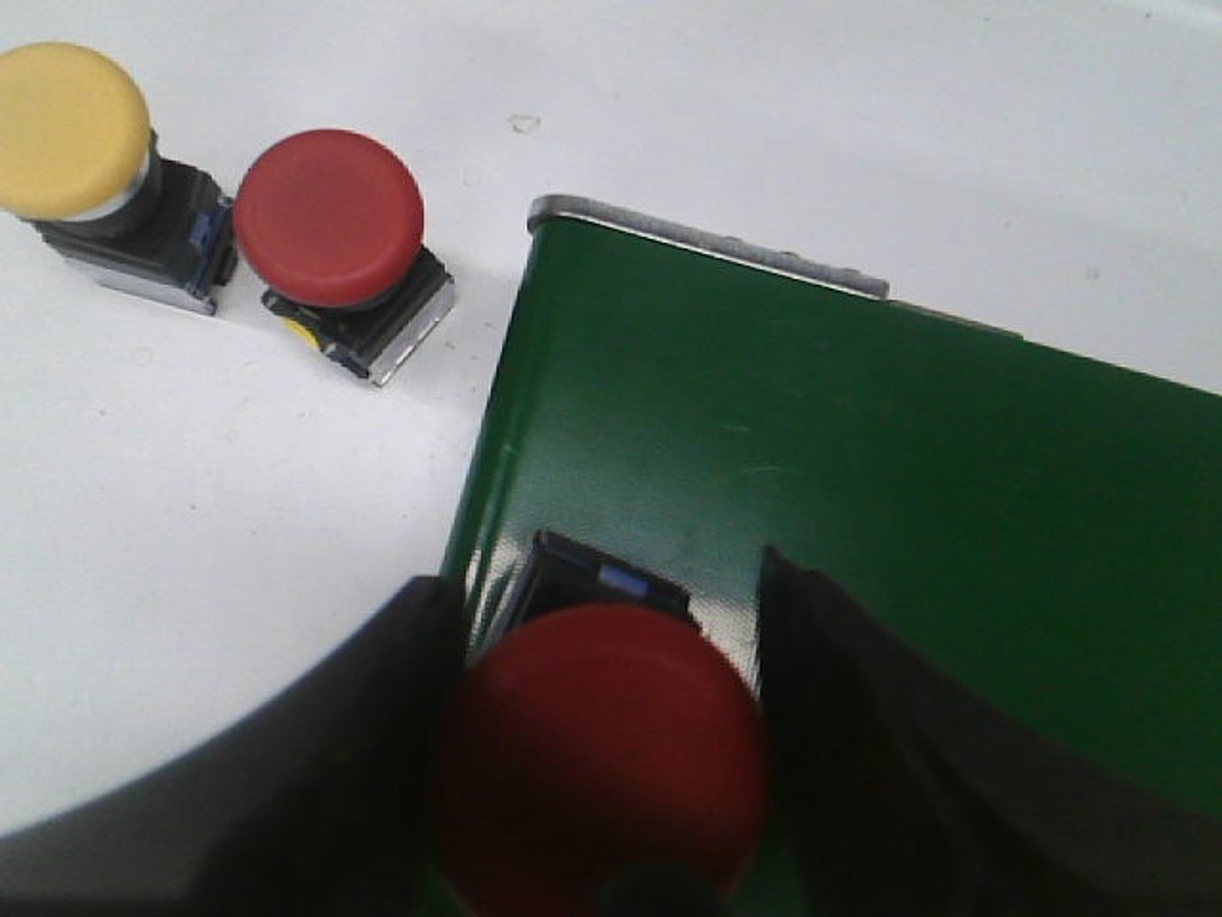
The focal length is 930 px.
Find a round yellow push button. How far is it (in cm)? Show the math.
Position in the image: (73, 113)
Opposite edges: (75, 44), (75, 214)
Apparent size = 214 - 44 = 170 px
Real size: about 3.6 cm
Distance from the camera = focal length * real size / apparent size = 930 * 3.6 / 170 = 19.7 cm
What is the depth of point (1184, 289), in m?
0.295
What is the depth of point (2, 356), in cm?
25.7
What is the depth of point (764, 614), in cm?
12.7
